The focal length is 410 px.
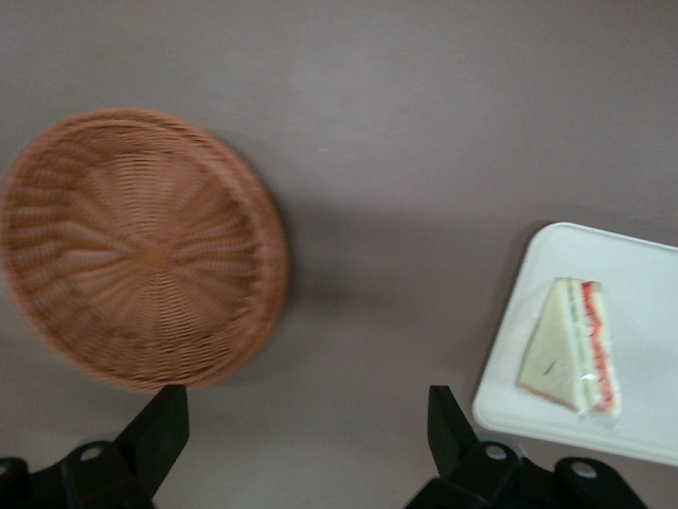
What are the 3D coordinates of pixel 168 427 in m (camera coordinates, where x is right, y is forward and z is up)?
(-0.056, 0.133, -0.055)

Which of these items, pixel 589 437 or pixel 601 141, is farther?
pixel 589 437

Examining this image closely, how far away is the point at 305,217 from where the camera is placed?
1.472 feet

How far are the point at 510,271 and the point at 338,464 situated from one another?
0.327m

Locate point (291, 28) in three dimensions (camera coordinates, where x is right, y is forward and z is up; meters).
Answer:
(-0.049, 0.400, 0.227)

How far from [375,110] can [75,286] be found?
0.382 metres

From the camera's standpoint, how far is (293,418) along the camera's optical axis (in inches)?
20.31

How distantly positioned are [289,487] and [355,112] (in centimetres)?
47.7

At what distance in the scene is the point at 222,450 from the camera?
0.529m

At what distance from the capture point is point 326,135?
426 millimetres

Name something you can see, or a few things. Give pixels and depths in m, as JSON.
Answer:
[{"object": "basket", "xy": [139, 249], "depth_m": 0.445}, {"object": "tray", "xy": [647, 277], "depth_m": 0.463}, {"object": "sandwich", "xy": [572, 347], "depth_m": 0.418}]

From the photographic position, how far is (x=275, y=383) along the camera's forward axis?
0.503 metres

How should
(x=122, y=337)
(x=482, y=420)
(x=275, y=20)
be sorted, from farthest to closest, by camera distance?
1. (x=482, y=420)
2. (x=122, y=337)
3. (x=275, y=20)

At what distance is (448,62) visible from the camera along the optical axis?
40.7 centimetres

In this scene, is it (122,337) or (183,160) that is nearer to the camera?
(183,160)

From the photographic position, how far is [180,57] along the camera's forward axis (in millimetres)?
408

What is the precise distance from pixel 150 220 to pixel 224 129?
0.404 ft

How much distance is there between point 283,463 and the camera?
21.02 inches
